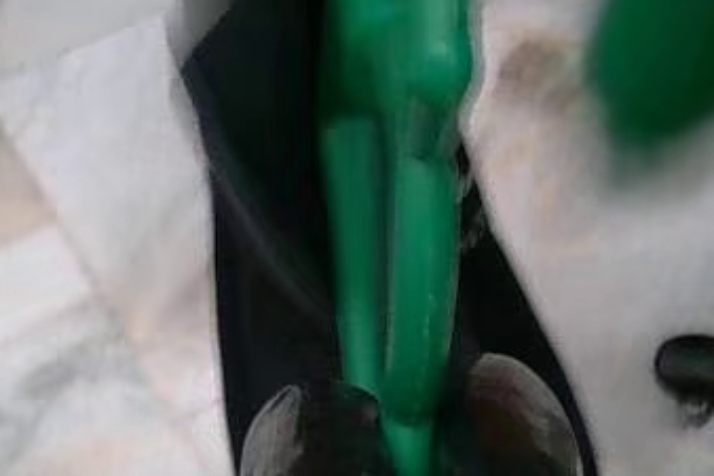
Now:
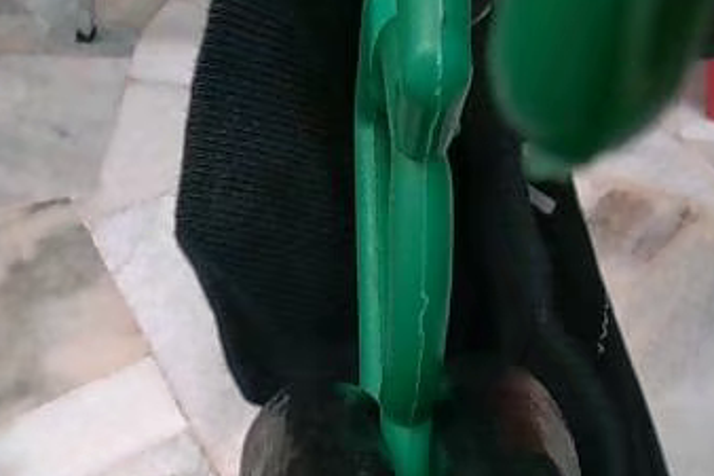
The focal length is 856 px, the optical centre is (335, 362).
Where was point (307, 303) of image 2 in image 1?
moved
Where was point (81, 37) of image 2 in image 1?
out of view
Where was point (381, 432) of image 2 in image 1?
on the gripper
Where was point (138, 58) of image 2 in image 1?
out of view
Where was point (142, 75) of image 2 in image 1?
out of view
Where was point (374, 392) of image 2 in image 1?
on the gripper
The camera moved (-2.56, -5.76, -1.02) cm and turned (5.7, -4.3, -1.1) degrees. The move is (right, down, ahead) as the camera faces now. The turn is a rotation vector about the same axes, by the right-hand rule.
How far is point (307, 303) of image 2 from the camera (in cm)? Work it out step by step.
Same point in image 1: it moved, so can't triangulate
Estimated depth ≈ 12.7 cm
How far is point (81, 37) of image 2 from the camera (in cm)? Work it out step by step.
Same point in image 1: out of view, so can't triangulate
Estimated depth ≈ 123.3 cm
